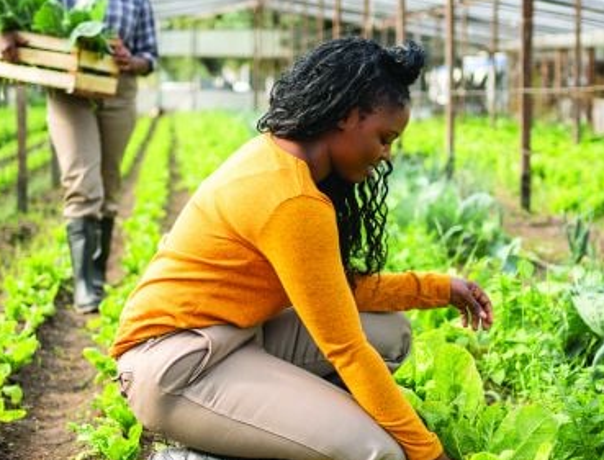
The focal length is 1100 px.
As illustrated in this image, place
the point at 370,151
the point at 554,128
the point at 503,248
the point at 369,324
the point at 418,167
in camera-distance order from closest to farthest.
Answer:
the point at 370,151 → the point at 369,324 → the point at 503,248 → the point at 418,167 → the point at 554,128

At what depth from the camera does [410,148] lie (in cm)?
1338

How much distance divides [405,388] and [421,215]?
2.70m

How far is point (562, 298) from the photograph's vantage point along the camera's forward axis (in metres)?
3.95

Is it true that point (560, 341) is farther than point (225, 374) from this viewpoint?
Yes

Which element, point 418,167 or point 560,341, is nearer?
point 560,341

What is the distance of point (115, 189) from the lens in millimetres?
5908

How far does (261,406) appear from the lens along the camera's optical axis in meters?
2.74

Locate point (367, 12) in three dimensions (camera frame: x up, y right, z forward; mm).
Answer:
(2627, 790, 13293)

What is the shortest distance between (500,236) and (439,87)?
31160 millimetres

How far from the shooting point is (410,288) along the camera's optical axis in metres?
3.17

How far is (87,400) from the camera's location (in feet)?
13.7

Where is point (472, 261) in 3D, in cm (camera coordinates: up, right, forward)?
(-15, 83, 532)

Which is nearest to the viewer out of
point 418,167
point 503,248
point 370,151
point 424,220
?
point 370,151

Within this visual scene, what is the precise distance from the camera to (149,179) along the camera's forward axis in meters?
11.1

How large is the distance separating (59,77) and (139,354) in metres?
2.58

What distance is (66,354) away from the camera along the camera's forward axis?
4863 mm

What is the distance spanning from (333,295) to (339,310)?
0.13 feet

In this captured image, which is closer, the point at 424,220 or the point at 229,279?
the point at 229,279

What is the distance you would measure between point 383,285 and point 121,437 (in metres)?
0.89

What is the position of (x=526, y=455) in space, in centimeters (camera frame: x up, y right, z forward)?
(-55, 54, 265)

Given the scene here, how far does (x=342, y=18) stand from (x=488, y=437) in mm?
23545

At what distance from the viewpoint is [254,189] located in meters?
2.63
